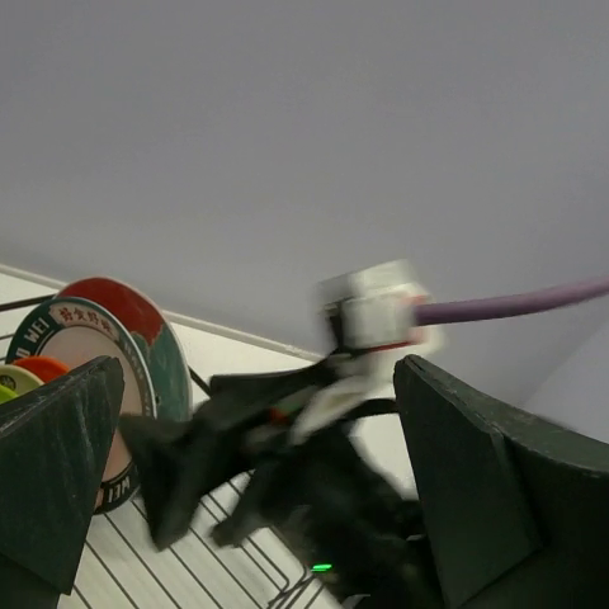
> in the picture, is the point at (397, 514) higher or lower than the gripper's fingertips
lower
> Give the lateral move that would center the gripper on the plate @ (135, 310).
left by 0.116 metres
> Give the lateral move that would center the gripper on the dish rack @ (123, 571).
left by 0.134 metres
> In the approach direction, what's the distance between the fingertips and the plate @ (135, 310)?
0.189 metres
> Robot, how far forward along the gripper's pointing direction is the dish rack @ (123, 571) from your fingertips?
0.017 metres
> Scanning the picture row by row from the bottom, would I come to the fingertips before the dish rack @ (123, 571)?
no
